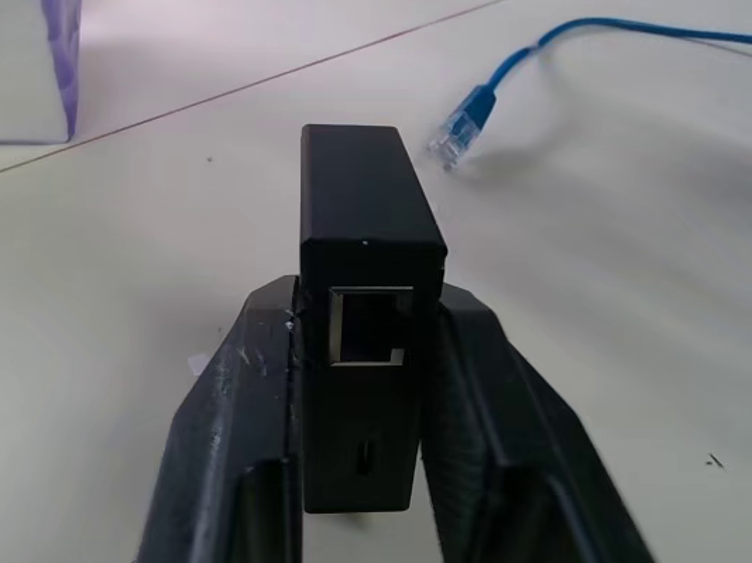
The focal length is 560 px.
The real-world width of the small black box @ 374,253 is close to 19 millimeters.
Relative to the camera, the small black box @ 374,253 sits at a depth of 75 millimeters.
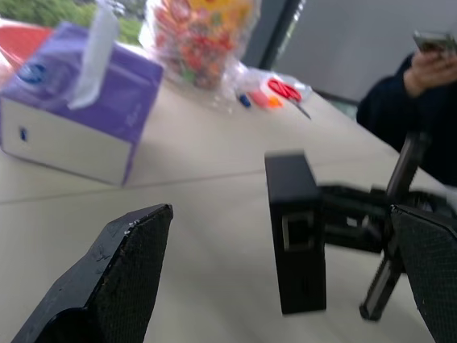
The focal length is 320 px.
Relative to the camera, the small black box @ 294,192 sits at a depth of 139 millimeters.
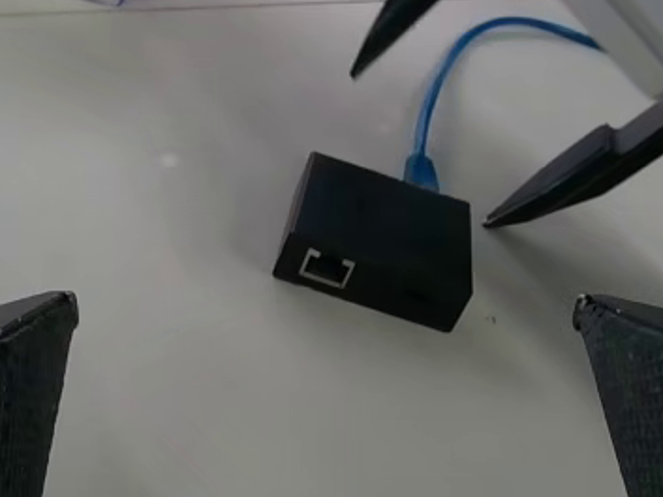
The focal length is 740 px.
Relative to the camera, the small black box @ 378,242 sits at a depth of 197 millimeters.
